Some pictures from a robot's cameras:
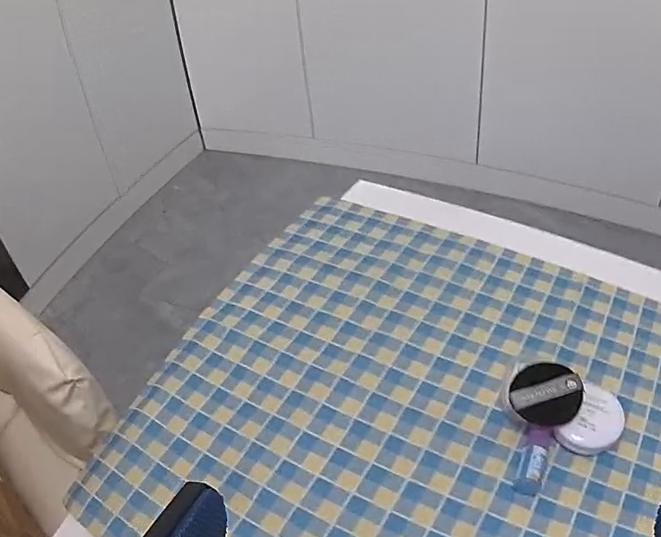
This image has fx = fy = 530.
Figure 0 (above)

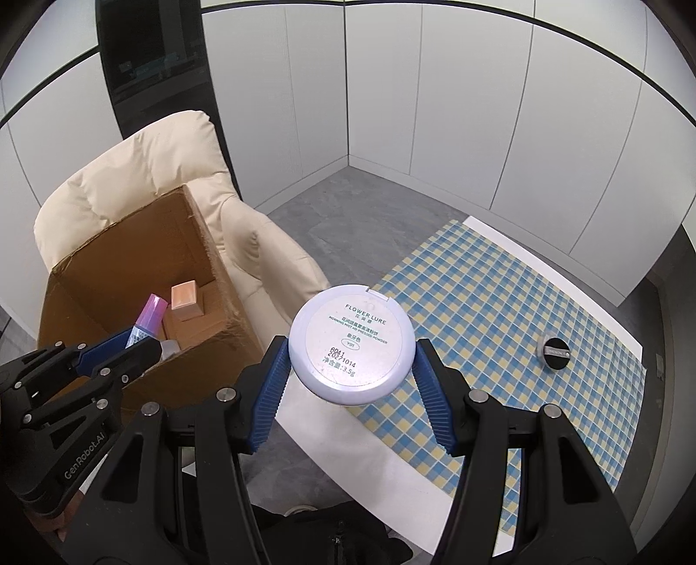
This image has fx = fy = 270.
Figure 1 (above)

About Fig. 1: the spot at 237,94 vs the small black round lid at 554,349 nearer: the small black round lid at 554,349
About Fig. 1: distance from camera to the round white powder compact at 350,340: 11.1 cm
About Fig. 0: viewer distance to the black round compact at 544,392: 34.3 cm
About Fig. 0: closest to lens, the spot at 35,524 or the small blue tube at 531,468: the small blue tube at 531,468
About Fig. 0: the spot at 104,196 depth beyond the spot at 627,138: 34.1 cm
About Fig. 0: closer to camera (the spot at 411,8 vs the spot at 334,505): the spot at 334,505
